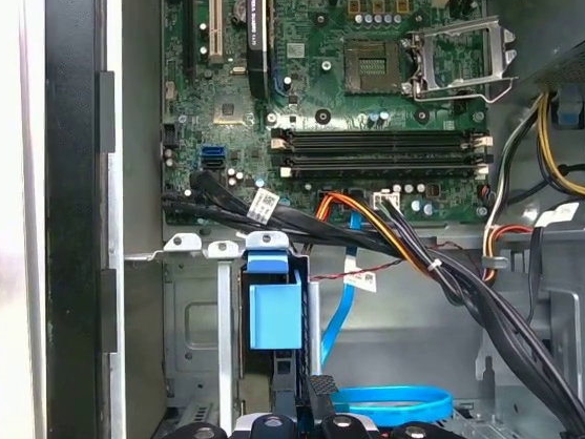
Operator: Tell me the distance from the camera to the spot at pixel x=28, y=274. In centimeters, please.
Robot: Relative to the camera, the spot at pixel x=28, y=274 sits at a depth of 31.5 centimeters.
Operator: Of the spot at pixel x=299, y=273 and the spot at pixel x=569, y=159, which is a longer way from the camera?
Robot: Between the spot at pixel x=299, y=273 and the spot at pixel x=569, y=159, the one lying at greater depth is the spot at pixel x=569, y=159.
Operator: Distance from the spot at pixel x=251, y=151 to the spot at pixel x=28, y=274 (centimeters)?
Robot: Measured in 3D, the distance from the spot at pixel x=28, y=274 to the spot at pixel x=251, y=151 is 20.0 centimeters.
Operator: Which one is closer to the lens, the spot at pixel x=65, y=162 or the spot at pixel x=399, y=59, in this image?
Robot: Checking the spot at pixel x=65, y=162 against the spot at pixel x=399, y=59, the one with less depth is the spot at pixel x=65, y=162.
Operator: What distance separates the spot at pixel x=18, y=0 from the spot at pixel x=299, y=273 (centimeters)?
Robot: Measured point to point, the spot at pixel x=18, y=0 and the spot at pixel x=299, y=273 are 33.5 centimeters apart.
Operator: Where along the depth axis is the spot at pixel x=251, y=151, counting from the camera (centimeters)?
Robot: The spot at pixel x=251, y=151 has a depth from the camera of 31.1 centimeters.
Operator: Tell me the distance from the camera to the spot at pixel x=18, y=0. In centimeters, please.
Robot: The distance between the lens and the spot at pixel x=18, y=0 is 32.8 centimeters.
